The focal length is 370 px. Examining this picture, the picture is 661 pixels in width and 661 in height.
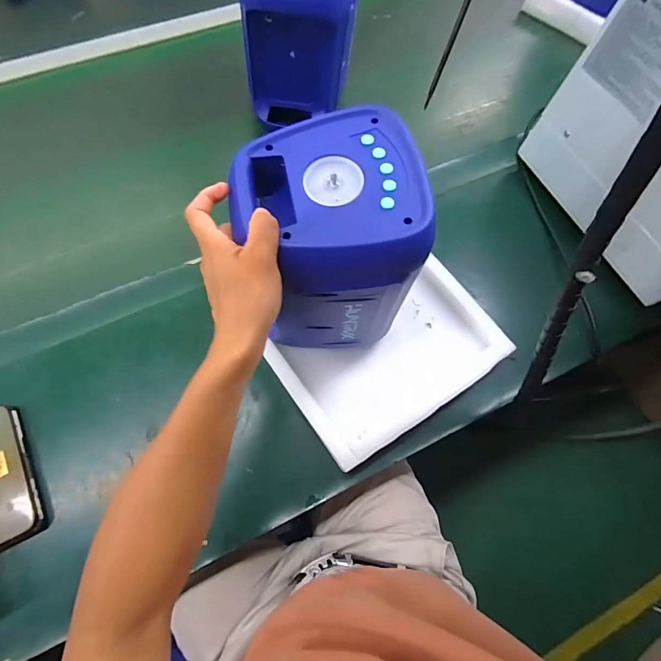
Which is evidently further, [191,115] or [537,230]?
[191,115]

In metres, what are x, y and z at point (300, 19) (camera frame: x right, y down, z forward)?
(-0.044, -0.440, 0.536)

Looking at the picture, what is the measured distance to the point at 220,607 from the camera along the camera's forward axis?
0.476 meters

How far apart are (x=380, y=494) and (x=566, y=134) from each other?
2.027ft

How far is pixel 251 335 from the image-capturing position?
28.4 centimetres

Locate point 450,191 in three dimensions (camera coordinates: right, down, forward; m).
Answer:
(0.218, -0.253, 0.707)

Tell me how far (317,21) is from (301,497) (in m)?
0.654

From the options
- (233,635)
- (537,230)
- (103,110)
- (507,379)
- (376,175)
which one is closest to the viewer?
(376,175)

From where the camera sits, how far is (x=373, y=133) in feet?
1.137

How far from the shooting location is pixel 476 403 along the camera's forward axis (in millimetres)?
548

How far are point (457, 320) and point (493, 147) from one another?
391mm

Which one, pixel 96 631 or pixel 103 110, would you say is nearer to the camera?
pixel 96 631

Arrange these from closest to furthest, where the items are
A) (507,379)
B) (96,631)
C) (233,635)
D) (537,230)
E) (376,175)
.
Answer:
(96,631), (376,175), (233,635), (507,379), (537,230)

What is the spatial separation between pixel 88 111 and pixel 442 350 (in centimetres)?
100.2

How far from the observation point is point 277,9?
0.514m

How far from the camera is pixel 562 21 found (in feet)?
2.760

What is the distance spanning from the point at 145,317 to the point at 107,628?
38.3cm

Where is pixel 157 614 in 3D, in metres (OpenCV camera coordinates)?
(-0.124, 0.203, 0.256)

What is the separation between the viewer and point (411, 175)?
0.328 metres

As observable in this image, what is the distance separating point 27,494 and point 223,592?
0.275 metres

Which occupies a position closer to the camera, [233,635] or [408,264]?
[408,264]

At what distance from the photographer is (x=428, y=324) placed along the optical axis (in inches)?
21.89

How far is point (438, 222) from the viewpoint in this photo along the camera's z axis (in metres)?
0.705
